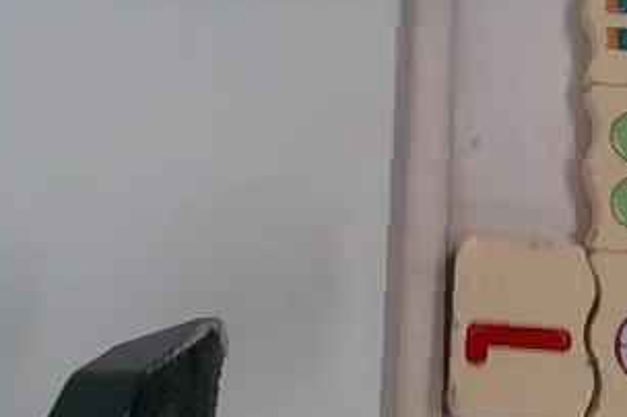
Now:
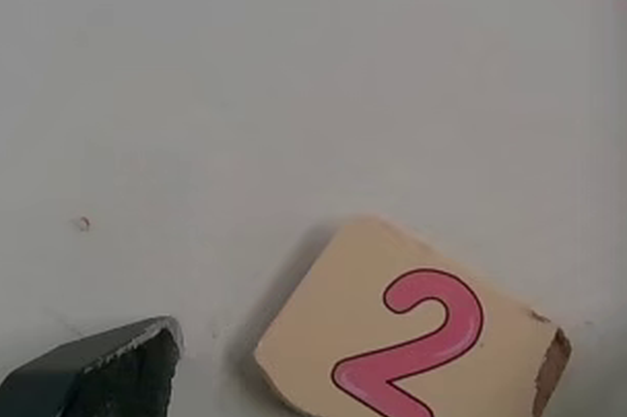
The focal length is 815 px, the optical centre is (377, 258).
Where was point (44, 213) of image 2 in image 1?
out of view
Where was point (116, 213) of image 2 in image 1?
out of view
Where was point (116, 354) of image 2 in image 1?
on the gripper
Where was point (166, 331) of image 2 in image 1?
on the gripper
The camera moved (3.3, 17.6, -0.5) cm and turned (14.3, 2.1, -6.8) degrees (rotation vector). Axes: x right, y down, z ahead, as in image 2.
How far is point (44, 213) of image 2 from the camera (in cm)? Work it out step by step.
In image 1: out of view, so can't triangulate
Depth by eye ≈ 10.8 cm
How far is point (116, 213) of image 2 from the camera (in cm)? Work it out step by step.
In image 1: out of view, so can't triangulate
Depth by eye ≈ 10.9 cm
